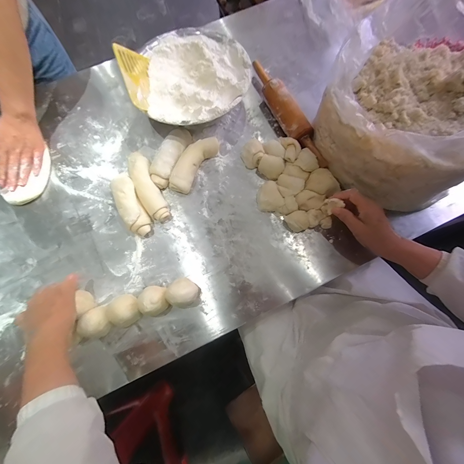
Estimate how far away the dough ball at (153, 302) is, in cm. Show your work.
Edge pixels: (137, 303), (169, 303)
Actual size ≈ 6.1 cm
Size in pixels = 169 - 137 = 32 px
Focal length ≈ 220 px
Distance from the camera = focal length · actual size / size in pixels = 220 · 6.1 / 32 = 41.9 cm
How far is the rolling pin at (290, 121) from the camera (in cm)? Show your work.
Edge pixels: (254, 60), (322, 167)
Actual size ≈ 30.9 cm
Size in pixels = √((322 - 254)² + (167 - 60)²) = 127 px
Distance from the camera = focal length · actual size / size in pixels = 220 · 30.9 / 127 = 53.5 cm
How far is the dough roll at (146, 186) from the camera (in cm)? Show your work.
Edge pixels: (132, 153), (162, 221)
Actual size ≈ 17.0 cm
Size in pixels = √((162 - 132)² + (221 - 153)²) = 74 px
Distance from the camera = focal length · actual size / size in pixels = 220 · 17.0 / 74 = 50.5 cm
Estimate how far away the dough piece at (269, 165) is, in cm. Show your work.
Edge pixels: (258, 164), (283, 170)
Actual size ≈ 6.0 cm
Size in pixels = √((283 - 258)² + (170 - 164)²) = 26 px
Distance from the camera = focal length · actual size / size in pixels = 220 · 6.0 / 26 = 50.8 cm
